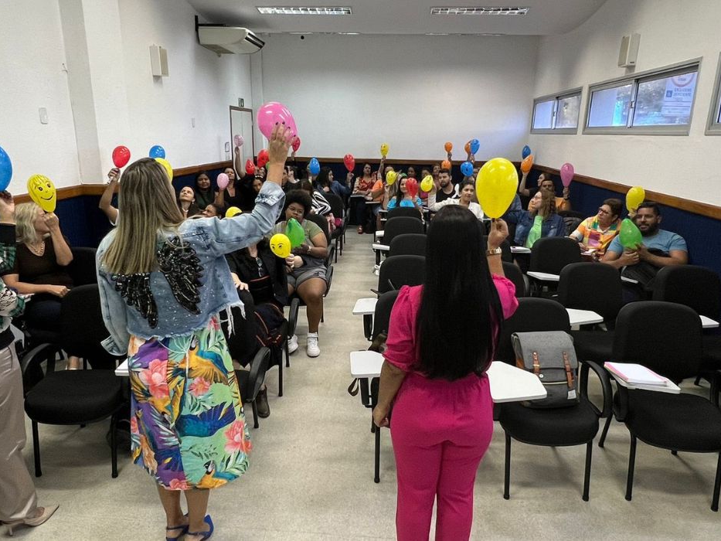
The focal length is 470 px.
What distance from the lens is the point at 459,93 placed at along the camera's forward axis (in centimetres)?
979

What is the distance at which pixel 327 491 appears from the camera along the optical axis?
2.41m

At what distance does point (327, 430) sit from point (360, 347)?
4.07 ft

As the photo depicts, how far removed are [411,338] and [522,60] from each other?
970 centimetres

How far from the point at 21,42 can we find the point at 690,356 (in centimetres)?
524

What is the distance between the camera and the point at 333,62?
977cm

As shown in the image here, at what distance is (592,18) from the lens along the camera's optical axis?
6.64m

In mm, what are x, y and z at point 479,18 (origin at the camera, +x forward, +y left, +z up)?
(7603, -1916, 4050)

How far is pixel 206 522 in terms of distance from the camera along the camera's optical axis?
6.87ft

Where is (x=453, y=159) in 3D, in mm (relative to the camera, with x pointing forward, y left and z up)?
(10122, -1987, 2375)

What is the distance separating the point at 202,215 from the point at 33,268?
1496 mm

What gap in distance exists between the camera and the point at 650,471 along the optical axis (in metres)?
2.59

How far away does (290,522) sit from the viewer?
221 centimetres

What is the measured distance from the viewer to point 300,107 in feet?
33.0

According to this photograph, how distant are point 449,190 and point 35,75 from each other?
4857mm

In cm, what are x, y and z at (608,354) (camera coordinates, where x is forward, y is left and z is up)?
(291, -153, -52)

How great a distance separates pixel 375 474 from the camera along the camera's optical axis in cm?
251

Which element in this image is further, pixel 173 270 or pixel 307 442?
pixel 307 442

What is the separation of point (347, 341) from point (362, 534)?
213 centimetres

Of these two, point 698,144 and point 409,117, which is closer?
point 698,144

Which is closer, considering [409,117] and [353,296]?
[353,296]

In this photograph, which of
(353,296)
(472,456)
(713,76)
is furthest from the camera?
(353,296)

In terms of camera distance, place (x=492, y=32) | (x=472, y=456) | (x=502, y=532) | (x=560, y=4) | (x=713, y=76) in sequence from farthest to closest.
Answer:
1. (x=492, y=32)
2. (x=560, y=4)
3. (x=713, y=76)
4. (x=502, y=532)
5. (x=472, y=456)
